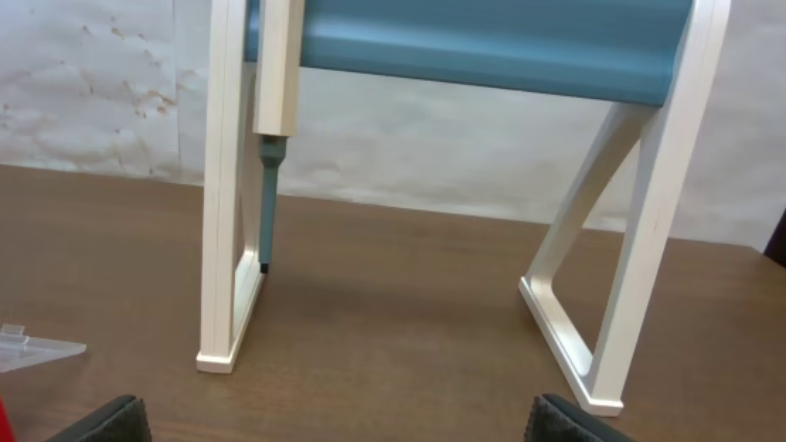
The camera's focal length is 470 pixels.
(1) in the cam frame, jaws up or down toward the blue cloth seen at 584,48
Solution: up
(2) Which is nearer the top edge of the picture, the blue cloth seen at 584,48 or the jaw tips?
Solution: the blue cloth seen at 584,48
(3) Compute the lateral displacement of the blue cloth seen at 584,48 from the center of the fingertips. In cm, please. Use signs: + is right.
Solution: 14.2
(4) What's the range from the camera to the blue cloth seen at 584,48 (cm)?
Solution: 27.4
